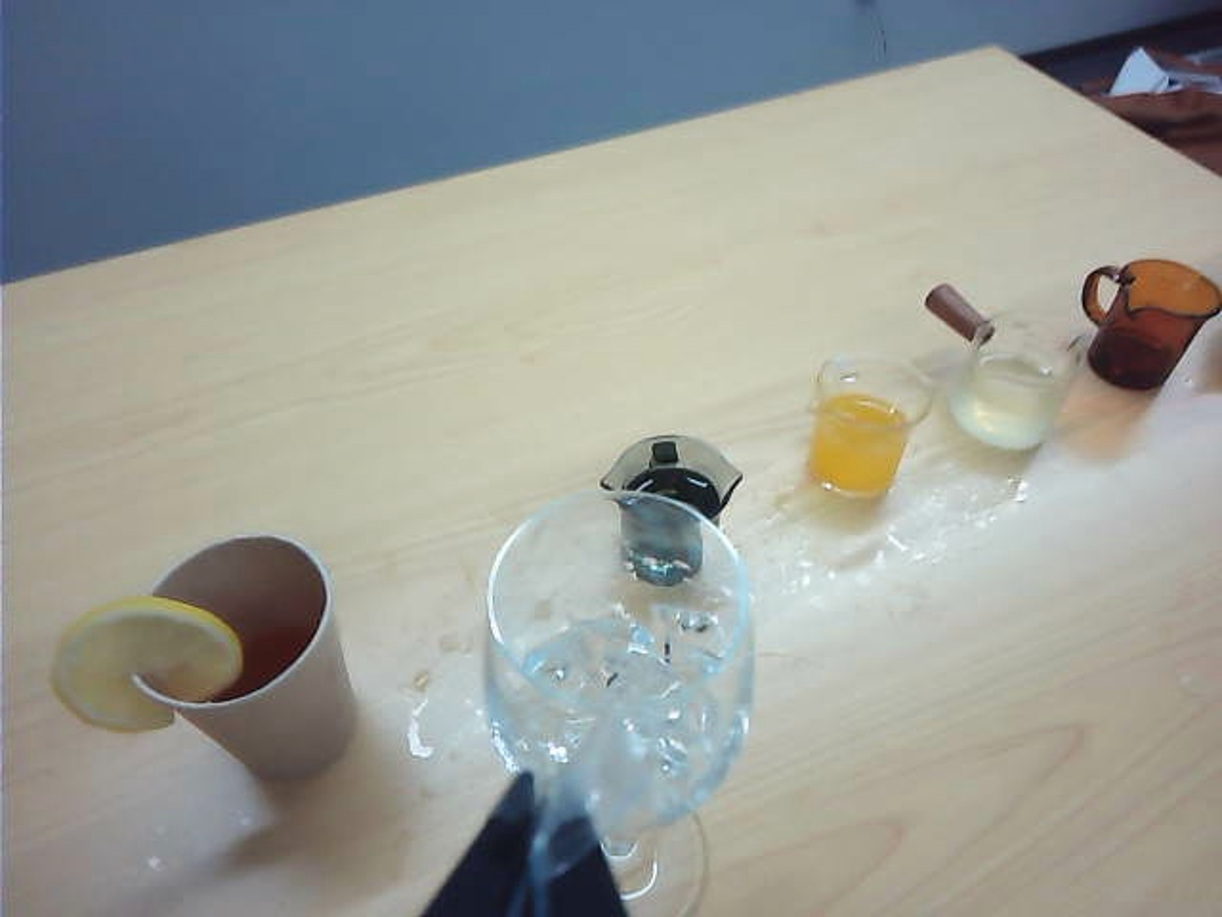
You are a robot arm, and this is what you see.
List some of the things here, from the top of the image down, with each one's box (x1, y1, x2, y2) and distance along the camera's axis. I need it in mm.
amber glass mug: [1081, 260, 1222, 390]; 509 mm
small glass pitcher: [926, 285, 1086, 451]; 494 mm
orange juice glass cup: [808, 357, 934, 497]; 487 mm
white paper cup: [137, 537, 355, 779]; 335 mm
lemon slice: [52, 596, 242, 732]; 325 mm

